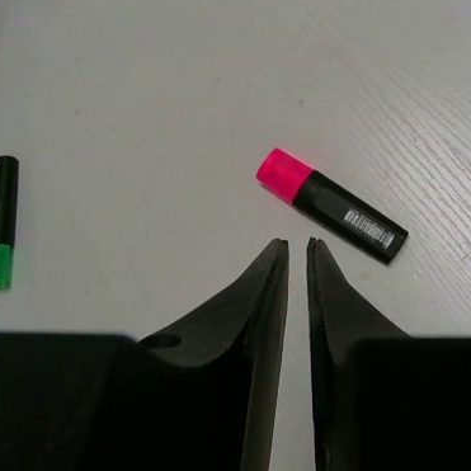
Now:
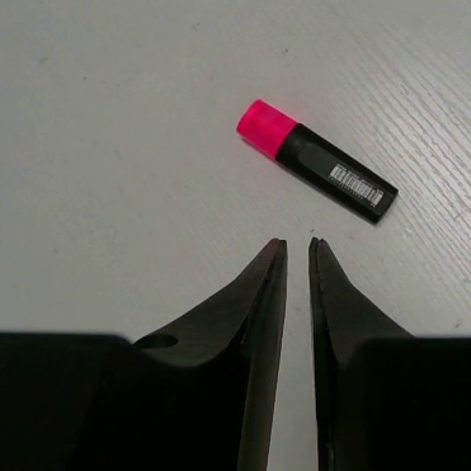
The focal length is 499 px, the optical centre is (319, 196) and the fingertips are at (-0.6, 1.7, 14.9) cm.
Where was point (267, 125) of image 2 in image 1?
[284, 171]
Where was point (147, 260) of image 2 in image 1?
[173, 300]
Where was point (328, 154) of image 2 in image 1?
[342, 199]
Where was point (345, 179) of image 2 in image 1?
[359, 223]
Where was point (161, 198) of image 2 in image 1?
[186, 241]
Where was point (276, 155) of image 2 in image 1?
[293, 200]
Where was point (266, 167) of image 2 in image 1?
[284, 212]
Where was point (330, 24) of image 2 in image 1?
[342, 77]
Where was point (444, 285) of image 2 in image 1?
[454, 322]
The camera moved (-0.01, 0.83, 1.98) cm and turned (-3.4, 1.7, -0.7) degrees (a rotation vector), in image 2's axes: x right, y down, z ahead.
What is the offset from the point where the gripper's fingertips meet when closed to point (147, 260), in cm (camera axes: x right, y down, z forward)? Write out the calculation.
In image 1: (173, 300)
Lens distortion: small
With the camera's turn undone = (173, 300) rotated by (3.4, -1.7, 0.7) degrees = (157, 268)
Parallax in x = 157 - 147 = 10 px
Pixels from centre = 157 - 319 = -162 px
Depth = (focal length * move right - pixels from centre * move ahead) / parallax = (499 * (-0.01) - (-162) * 1.98) / 10 = (-4.99 - (-320.76)) / 10 = 315.77 / 10 = 31.6 cm
Right of the camera = (x - centre x) * depth / focal length = (147 - 319) * 31.6 / 499 = -10.9 cm
Down from the camera = (y - centre y) * depth / focal length = (260 - 196) * 31.6 / 499 = 4.1 cm
From the fingertips = (right, down, depth) - fingertips = (-10.9, 4.1, 31.6) - (-0.6, 1.7, 14.9) = (-10.3, 2.4, 16.7) cm
Would closing now pinch that exact spot? no
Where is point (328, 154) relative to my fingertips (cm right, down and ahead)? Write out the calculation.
In image 1: (342, 199)
Lens distortion: small
With the camera's turn undone = (342, 199) rotated by (3.4, -1.7, 0.7) degrees = (327, 170)
Parallax in y = 170 - 154 = 16 px
Pixels from centre = 170 - 196 = -26 px
Depth = (focal length * move down - pixels from centre * move ahead) / parallax = (499 * 0.83 - (-26) * 1.98) / 16 = (414.17 - (-51.48)) / 16 = 465.65 / 16 = 29.1 cm
Right of the camera = (x - centre x) * depth / focal length = (328 - 319) * 29.1 / 499 = 0.5 cm
Down from the camera = (y - centre y) * depth / focal length = (154 - 196) * 29.1 / 499 = -2.4 cm
From the fingertips = (right, down, depth) - fingertips = (0.5, -2.4, 29.1) - (-0.6, 1.7, 14.9) = (1.1, -4.1, 14.2) cm
Would closing now pinch that exact spot? no
